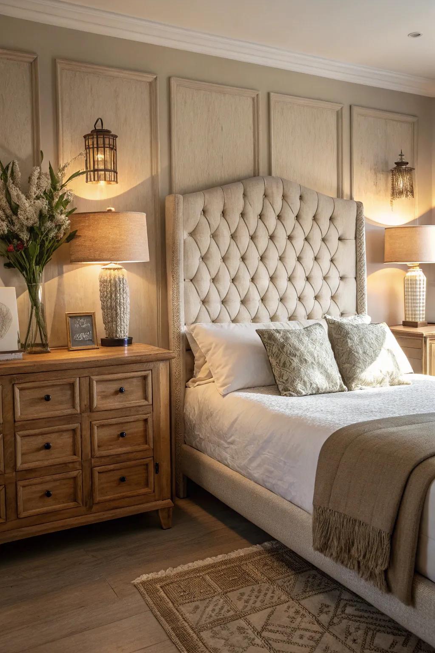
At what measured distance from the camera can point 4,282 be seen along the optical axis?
3047 millimetres

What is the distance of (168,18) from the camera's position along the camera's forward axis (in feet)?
10.7

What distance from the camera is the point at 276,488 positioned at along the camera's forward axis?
251 cm

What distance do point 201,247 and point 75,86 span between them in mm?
1112

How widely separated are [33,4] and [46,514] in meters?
2.54

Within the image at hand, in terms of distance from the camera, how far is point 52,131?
315cm

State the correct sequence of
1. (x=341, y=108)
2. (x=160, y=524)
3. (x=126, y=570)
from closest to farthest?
1. (x=126, y=570)
2. (x=160, y=524)
3. (x=341, y=108)

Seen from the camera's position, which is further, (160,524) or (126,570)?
(160,524)

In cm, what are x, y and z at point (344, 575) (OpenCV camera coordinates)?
(46, 90, 212)

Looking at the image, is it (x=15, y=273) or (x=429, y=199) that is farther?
(x=429, y=199)

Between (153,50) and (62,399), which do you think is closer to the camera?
(62,399)

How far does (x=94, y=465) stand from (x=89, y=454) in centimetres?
6

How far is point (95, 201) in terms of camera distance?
3289 millimetres

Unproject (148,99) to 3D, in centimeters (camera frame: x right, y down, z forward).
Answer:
(-40, -132, 341)

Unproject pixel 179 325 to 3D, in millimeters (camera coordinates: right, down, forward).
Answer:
(-219, -5, 3367)

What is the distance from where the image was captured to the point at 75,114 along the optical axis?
3.20m

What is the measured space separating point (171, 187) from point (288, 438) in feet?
5.78

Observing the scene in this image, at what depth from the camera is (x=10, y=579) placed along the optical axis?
8.16ft

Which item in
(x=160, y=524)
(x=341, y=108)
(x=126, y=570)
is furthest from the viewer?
(x=341, y=108)

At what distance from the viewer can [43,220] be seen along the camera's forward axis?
9.94 feet

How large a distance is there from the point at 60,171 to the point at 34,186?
0.60 feet

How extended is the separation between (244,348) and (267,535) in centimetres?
96

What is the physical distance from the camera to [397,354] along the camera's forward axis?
136 inches
